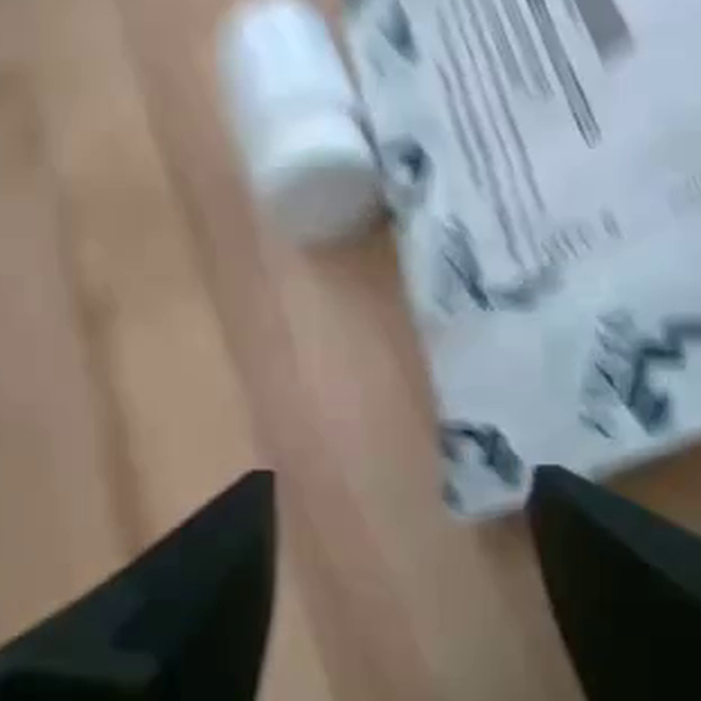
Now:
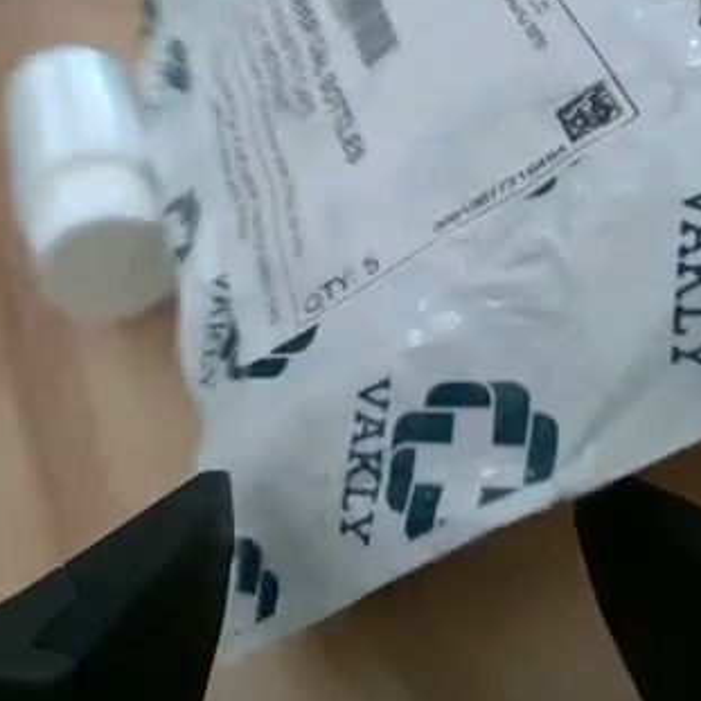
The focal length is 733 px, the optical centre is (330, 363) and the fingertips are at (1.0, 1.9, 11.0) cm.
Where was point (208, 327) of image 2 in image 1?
[446, 262]
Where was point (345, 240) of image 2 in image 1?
[584, 202]
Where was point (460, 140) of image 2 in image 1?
[693, 134]
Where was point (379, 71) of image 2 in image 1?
[615, 69]
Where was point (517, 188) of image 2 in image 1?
out of view
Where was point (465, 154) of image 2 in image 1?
[697, 143]
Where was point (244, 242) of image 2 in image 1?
[479, 193]
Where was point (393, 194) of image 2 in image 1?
[629, 170]
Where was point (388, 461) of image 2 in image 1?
[628, 376]
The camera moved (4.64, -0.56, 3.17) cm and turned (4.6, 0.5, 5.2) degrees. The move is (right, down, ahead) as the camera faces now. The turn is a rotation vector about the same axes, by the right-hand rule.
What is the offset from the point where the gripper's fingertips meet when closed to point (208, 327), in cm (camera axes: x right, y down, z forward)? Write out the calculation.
In image 1: (446, 262)
Lens distortion: small
Without the rotation = (446, 262) rotated by (-4.6, -0.5, -5.2) degrees = (432, 312)
Disparity in x = 432 - 208 = 224 px
Pixels from centre = 432 - 330 = 102 px
Depth = (focal length * move right - pixels from centre * move ahead) / disparity = (733 * 4.64 - 102 * 3.17) / 224 = (3401.12 - 323.34) / 224 = 3077.78 / 224 = 13.7 cm
Right of the camera = (x - centre x) * depth / focal length = (208 - 330) * 13.7 / 733 = -2.3 cm
Down from the camera = (y - centre y) * depth / focal length = (327 - 363) * 13.7 / 733 = -0.7 cm
From the fingertips = (right, down, depth) - fingertips = (-2.3, -0.7, 13.7) - (1.0, 1.9, 11.0) = (-3.3, -2.6, 2.7) cm
Between the fingers? no
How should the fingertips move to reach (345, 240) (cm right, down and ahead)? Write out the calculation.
In image 1: (584, 202)
Lens distortion: small
Without the rotation = (584, 202) rotated by (-4.6, -0.5, -5.2) degrees = (560, 242)
Disparity in x = 560 - 345 = 215 px
Pixels from centre = 560 - 330 = 230 px
Depth = (focal length * move right - pixels from centre * move ahead) / disparity = (733 * 4.64 - 230 * 3.17) / 215 = (3401.12 - 729.1) / 215 = 2672.02 / 215 = 12.4 cm
Right of the camera = (x - centre x) * depth / focal length = (345 - 330) * 12.4 / 733 = 0.3 cm
Down from the camera = (y - centre y) * depth / focal length = (240 - 363) * 12.4 / 733 = -2.1 cm
From the fingertips = (right, down, depth) - fingertips = (0.3, -2.1, 12.4) - (1.0, 1.9, 11.0) = (-0.7, -4.0, 1.4) cm
Between the fingers? no
